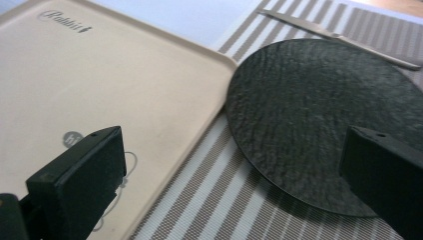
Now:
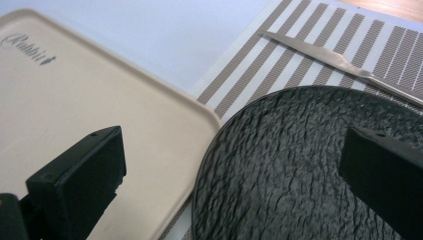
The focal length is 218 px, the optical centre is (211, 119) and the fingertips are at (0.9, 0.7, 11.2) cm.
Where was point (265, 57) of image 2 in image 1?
[263, 26]
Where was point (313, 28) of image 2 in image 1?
[297, 8]
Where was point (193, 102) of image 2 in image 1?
[216, 52]
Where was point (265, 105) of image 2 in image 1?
[270, 51]
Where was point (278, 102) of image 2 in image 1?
[279, 49]
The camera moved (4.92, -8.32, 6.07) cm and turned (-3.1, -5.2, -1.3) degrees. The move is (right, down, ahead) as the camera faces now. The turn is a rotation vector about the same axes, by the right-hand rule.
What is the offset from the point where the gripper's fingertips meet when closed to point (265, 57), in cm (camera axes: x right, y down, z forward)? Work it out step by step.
Same point in image 1: (263, 26)
Lens distortion: small
Without the rotation = (263, 26) rotated by (3.1, 5.2, 1.3) degrees = (288, 10)
Parallax in y = 10 - 57 = -47 px
Pixels from centre = 10 - 119 = -109 px
Depth = (focal length * move down - pixels from centre * move ahead) / parallax = (218 * (-8.32) - (-109) * 6.07) / (-47) = (-1813.76 - (-661.63)) / (-47) = -1152.13 / (-47) = 24.5 cm
Right of the camera = (x - centre x) * depth / focal length = (265 - 211) * 24.5 / 218 = 6.1 cm
Down from the camera = (y - centre y) * depth / focal length = (57 - 119) * 24.5 / 218 = -7.0 cm
Offset = (right, down, depth) - fingertips = (6.1, -7.0, 24.5) - (0.9, 0.7, 11.2) = (5.2, -7.7, 13.3) cm
Between the fingers? no
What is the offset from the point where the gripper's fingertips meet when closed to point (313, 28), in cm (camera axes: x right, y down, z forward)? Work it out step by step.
Same point in image 1: (297, 8)
Lens distortion: small
Without the rotation = (297, 8) rotated by (3.1, 5.2, 1.3) degrees = (327, -10)
Parallax in y = -10 - 28 = -38 px
Pixels from centre = -10 - 119 = -129 px
Depth = (focal length * move down - pixels from centre * move ahead) / parallax = (218 * (-8.32) - (-129) * 6.07) / (-38) = (-1813.76 - (-783.03)) / (-38) = -1030.73 / (-38) = 27.1 cm
Right of the camera: about 12.9 cm
Down from the camera: about -11.4 cm
Offset = (right, down, depth) - fingertips = (12.9, -11.4, 27.1) - (0.9, 0.7, 11.2) = (12.0, -12.1, 15.9) cm
Between the fingers? no
